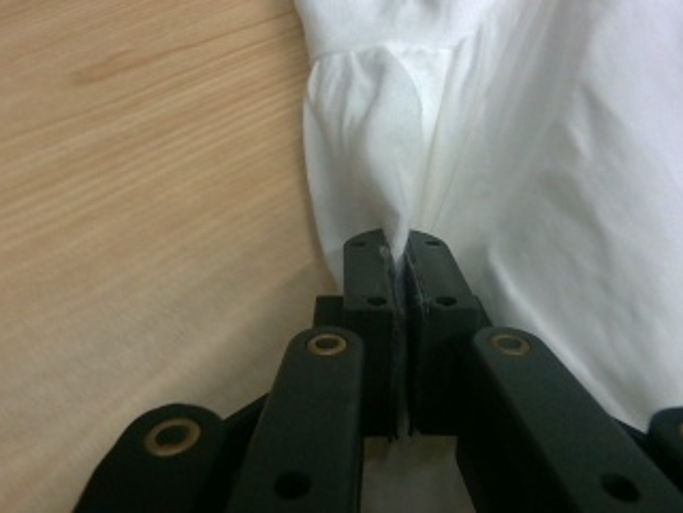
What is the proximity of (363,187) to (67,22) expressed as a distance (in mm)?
121

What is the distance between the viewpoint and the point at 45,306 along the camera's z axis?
114mm

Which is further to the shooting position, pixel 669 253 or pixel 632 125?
pixel 632 125

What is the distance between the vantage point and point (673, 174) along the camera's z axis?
0.407ft

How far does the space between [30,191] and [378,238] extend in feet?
0.32

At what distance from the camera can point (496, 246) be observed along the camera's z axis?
0.12 m

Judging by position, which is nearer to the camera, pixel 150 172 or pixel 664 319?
pixel 664 319

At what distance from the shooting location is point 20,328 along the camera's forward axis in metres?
0.11

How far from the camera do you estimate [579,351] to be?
0.10m

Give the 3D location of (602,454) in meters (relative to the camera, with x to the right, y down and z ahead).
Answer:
(0.030, 0.022, 0.052)

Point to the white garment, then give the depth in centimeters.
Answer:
[538, 161], 12.9 centimeters

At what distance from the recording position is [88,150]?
0.435 ft

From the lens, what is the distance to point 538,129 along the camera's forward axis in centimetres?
13.5

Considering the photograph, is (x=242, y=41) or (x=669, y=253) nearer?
(x=669, y=253)

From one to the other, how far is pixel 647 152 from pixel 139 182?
0.14 m

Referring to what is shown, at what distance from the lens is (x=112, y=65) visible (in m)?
0.15

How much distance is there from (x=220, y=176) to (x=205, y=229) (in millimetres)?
17

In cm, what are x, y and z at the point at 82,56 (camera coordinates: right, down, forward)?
(-8.2, -6.3, 14.7)
